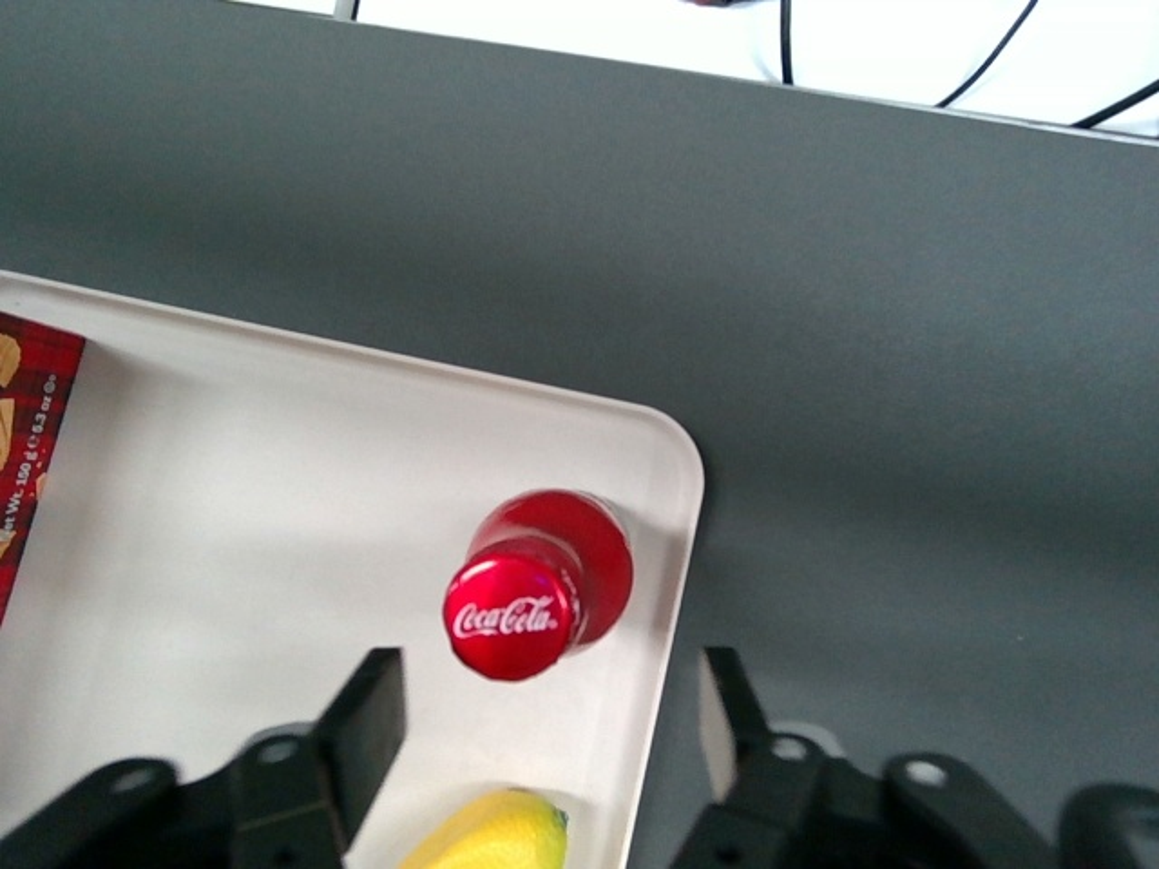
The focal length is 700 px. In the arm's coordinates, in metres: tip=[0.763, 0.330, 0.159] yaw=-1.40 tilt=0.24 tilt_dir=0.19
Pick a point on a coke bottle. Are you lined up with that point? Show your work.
Coke bottle: pixel (538, 589)
Where the gripper would land: (544, 675)
Error right in the picture ≈ 0.000 m
Error up in the picture ≈ 0.020 m
Picture right, in the arm's axes = (cos(yaw), sin(yaw)) = (cos(-1.40), sin(-1.40)) = (0.170, -0.985)
Picture up, in the arm's axes = (-sin(yaw), cos(yaw)) = (0.985, 0.170)
Move = error right × picture right + error up × picture up = 0.000 × (0.170, -0.985) + 0.020 × (0.985, 0.170) = (0.020, 0.003) m
New position = tip + move = (0.763, 0.330) + (0.020, 0.003) = (0.783, 0.333) m
Length of the move = √(0.020² + 0.003²) = 0.02022 m
Lined up (within 0.02 m)? 0.02022 ≥ 0.02, so no
